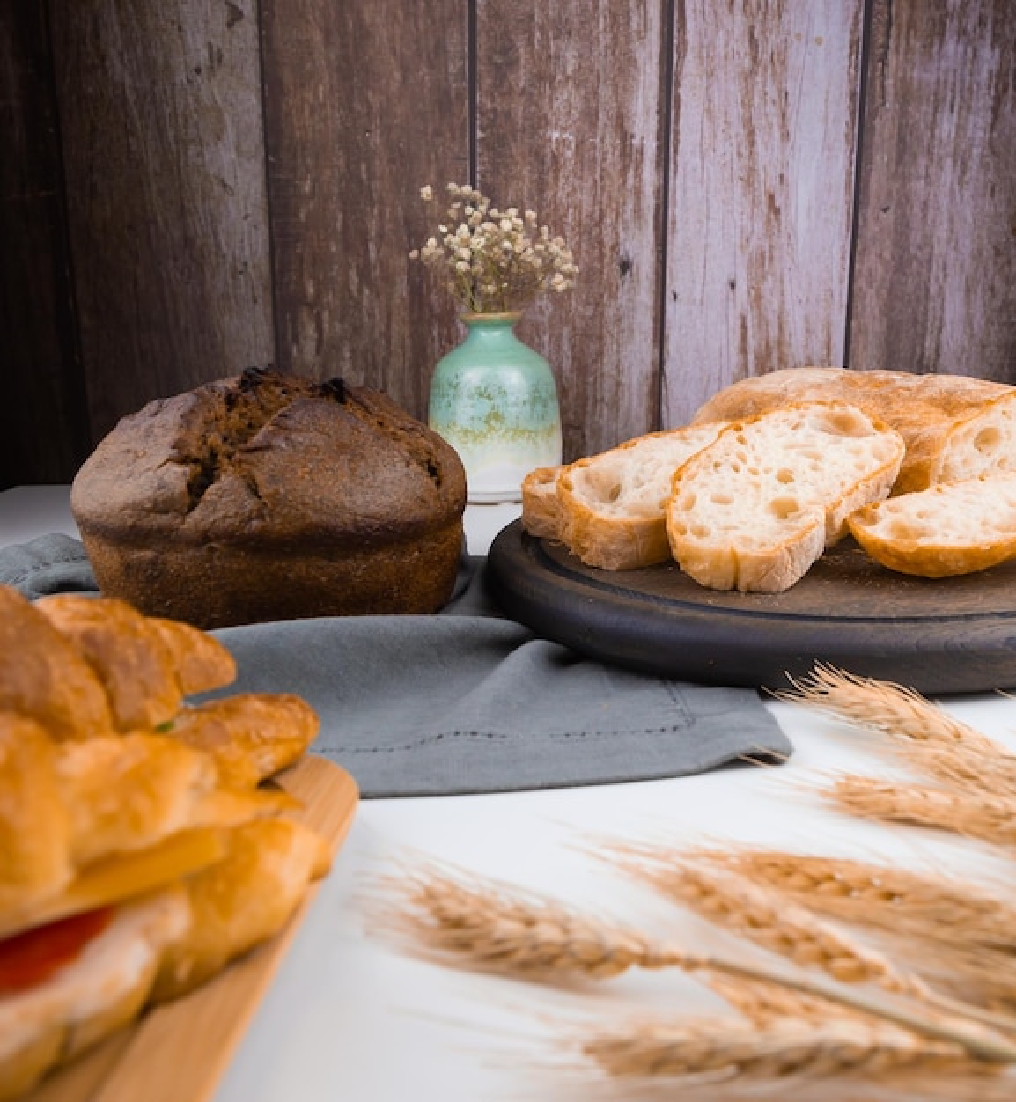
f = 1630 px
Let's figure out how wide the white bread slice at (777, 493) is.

63 mm

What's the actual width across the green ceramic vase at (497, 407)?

73 mm

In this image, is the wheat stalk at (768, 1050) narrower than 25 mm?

yep

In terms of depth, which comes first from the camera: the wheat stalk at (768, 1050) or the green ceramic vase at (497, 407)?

the wheat stalk

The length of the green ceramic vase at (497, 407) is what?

107 mm

